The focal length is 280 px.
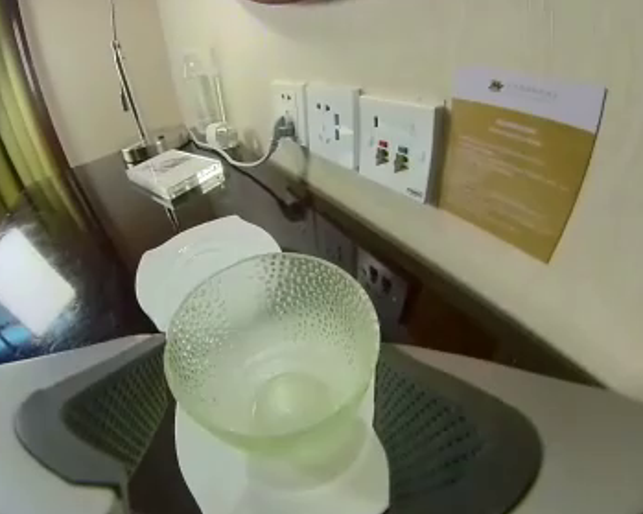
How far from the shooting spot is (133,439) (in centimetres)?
6.8

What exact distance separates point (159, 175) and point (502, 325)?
1.652 feet

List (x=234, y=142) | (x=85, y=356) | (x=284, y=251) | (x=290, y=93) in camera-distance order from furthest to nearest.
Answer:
(x=234, y=142), (x=290, y=93), (x=284, y=251), (x=85, y=356)

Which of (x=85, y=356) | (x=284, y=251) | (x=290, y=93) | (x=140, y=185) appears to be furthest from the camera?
(x=140, y=185)

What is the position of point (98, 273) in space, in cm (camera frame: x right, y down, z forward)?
(-25.1, 3.0, 25.8)

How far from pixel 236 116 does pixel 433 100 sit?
18.87 inches

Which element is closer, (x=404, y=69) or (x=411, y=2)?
(x=411, y=2)

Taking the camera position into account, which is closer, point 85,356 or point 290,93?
point 85,356

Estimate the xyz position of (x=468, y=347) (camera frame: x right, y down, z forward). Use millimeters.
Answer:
(111, 69, 204)

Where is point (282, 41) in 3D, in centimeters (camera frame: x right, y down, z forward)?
(-4.3, -28.6, 29.7)

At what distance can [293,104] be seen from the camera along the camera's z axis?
338 millimetres

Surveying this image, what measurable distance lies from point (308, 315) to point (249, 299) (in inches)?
0.99

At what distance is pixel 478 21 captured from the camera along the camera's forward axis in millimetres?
134

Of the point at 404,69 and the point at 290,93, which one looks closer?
the point at 404,69

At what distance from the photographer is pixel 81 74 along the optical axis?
0.716 meters

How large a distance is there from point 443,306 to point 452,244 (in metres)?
0.055

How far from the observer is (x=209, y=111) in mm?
595

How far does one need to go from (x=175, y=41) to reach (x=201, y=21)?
38.4cm

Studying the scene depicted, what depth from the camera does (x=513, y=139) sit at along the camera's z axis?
162 millimetres

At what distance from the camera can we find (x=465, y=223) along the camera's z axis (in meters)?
0.225

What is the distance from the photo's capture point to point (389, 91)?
0.220 metres

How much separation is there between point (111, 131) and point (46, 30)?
1.747 feet

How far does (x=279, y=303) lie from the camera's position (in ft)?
0.378
